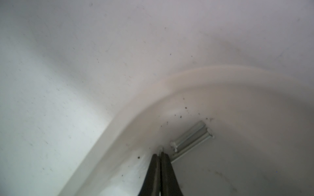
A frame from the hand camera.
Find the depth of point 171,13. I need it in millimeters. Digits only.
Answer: 104
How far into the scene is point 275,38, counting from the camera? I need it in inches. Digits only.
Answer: 3.6
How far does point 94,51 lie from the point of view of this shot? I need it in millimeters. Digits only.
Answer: 112
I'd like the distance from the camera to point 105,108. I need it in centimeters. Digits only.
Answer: 10.7
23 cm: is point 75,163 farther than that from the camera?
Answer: No
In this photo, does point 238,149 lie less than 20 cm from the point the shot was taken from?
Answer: Yes
